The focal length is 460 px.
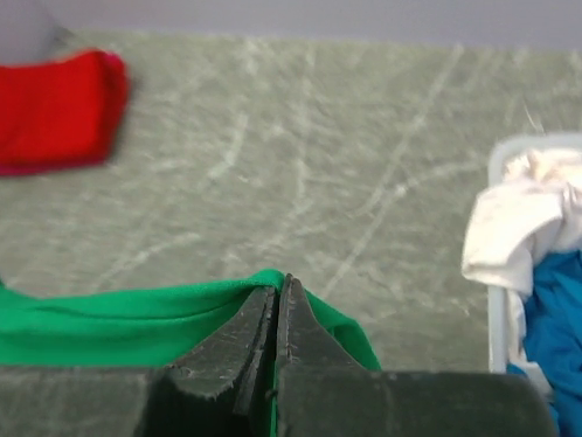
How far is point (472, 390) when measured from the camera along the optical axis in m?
0.03

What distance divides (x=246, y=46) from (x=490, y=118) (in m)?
0.43

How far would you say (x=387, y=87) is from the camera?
2.333 ft

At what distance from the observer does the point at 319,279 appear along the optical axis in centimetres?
59.5

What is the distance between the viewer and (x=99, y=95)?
0.76 m

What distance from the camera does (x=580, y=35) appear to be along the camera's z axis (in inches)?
25.39

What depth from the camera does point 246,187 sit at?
0.69 meters

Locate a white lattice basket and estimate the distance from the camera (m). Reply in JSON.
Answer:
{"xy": [498, 305], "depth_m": 0.432}

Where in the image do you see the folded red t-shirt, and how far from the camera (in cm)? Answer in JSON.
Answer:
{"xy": [48, 111], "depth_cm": 77.6}

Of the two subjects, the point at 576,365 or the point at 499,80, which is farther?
the point at 499,80

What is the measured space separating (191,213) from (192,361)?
62.2 centimetres

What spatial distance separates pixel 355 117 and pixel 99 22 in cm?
59.3

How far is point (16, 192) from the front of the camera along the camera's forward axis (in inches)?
31.07

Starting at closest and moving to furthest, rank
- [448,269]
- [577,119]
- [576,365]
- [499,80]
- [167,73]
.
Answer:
1. [576,365]
2. [448,269]
3. [577,119]
4. [499,80]
5. [167,73]

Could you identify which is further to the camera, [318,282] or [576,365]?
[318,282]

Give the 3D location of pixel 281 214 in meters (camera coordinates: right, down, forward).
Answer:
(-0.014, -0.006, 0.652)

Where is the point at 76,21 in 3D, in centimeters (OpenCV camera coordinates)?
(-44.3, -40.6, 95.8)

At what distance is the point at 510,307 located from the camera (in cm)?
44.3

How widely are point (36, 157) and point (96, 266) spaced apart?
221mm
